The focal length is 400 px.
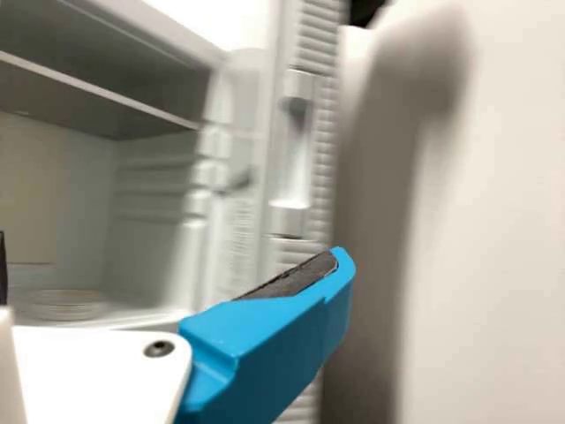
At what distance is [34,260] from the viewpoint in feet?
1.943

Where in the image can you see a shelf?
[80,101]

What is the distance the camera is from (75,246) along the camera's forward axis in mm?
627

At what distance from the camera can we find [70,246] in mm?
622
